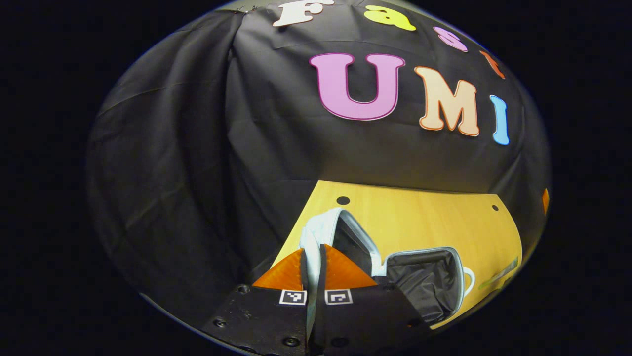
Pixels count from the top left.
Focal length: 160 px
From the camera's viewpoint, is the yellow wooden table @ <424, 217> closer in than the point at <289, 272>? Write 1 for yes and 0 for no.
0
